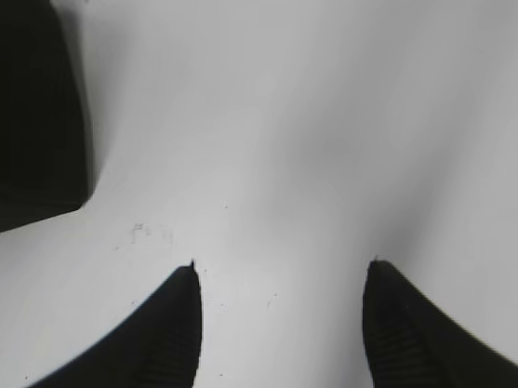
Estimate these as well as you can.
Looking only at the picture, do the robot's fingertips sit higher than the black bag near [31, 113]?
No.
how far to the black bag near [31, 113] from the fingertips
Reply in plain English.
From the end effector fingertips to the black bag near [31, 113] it is 23.9 centimeters.
